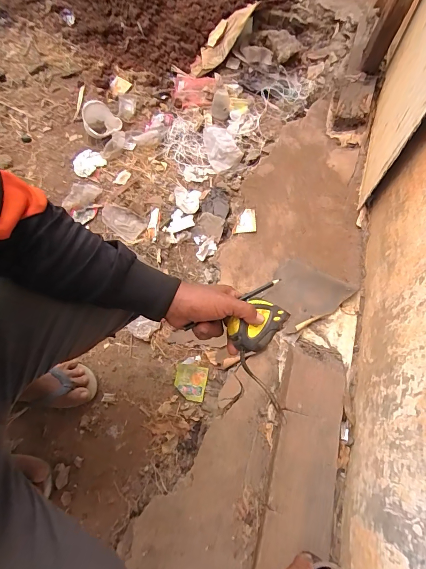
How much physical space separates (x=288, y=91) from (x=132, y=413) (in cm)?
130.1

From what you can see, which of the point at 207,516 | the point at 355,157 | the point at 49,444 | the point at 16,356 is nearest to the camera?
the point at 16,356

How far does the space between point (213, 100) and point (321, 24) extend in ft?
2.368

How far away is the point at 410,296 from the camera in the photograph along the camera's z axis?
0.581 metres

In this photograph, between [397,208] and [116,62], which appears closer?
[397,208]

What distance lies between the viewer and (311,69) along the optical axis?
1.345 meters

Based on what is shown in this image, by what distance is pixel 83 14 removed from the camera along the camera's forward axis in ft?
5.015

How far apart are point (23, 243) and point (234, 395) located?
1.757ft

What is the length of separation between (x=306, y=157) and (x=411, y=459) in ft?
2.978

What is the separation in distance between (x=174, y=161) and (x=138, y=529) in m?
1.051

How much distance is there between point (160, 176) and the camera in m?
1.113

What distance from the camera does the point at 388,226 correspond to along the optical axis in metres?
0.777

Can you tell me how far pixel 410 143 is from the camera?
0.752 m

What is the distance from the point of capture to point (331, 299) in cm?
79.1

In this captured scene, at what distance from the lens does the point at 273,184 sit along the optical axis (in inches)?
39.99

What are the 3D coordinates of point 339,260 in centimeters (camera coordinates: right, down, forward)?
(34.0, -6.5, 85.5)

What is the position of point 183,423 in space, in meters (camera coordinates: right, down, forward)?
(-0.066, 0.316, 0.725)

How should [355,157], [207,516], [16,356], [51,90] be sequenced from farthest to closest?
1. [51,90]
2. [355,157]
3. [207,516]
4. [16,356]

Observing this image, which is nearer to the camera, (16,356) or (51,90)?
(16,356)

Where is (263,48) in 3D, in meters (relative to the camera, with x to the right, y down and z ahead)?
(0.217, -1.023, 1.382)

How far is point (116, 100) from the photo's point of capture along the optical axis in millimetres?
1271

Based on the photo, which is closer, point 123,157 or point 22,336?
point 22,336

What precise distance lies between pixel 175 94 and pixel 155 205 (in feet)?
1.937
